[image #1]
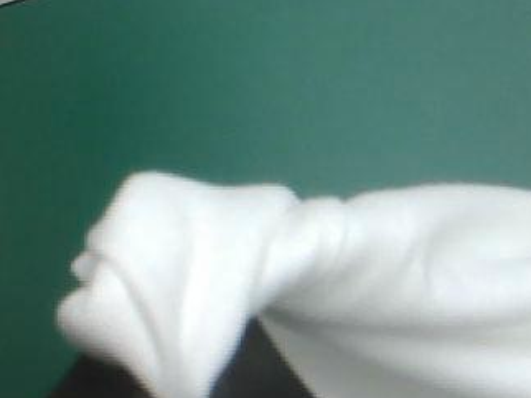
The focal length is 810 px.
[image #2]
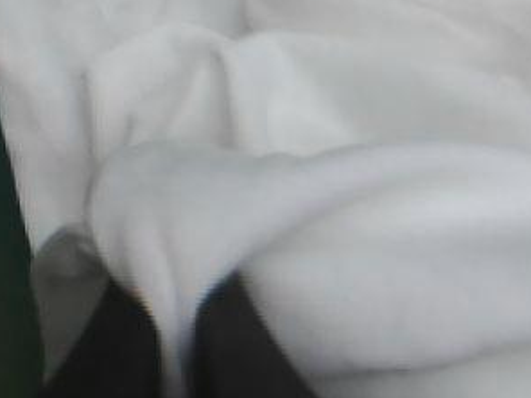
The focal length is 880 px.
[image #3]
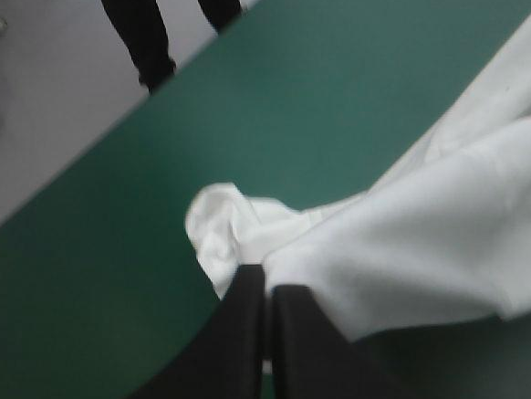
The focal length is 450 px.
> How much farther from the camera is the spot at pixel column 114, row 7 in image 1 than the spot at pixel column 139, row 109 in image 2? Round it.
0.20 m
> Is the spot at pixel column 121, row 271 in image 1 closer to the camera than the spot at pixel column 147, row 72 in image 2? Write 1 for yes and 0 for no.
1
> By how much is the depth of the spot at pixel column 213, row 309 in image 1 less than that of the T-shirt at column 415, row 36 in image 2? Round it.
0.13 m
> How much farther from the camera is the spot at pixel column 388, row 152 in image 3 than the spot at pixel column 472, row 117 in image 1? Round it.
0.11 m
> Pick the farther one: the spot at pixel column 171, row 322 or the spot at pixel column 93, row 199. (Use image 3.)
The spot at pixel column 93, row 199
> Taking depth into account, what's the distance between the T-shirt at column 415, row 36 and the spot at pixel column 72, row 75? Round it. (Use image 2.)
About 0.09 m
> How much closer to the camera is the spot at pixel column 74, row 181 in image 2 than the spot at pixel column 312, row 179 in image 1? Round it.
0.16 m
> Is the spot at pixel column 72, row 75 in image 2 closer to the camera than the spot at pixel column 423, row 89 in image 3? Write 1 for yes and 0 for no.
1
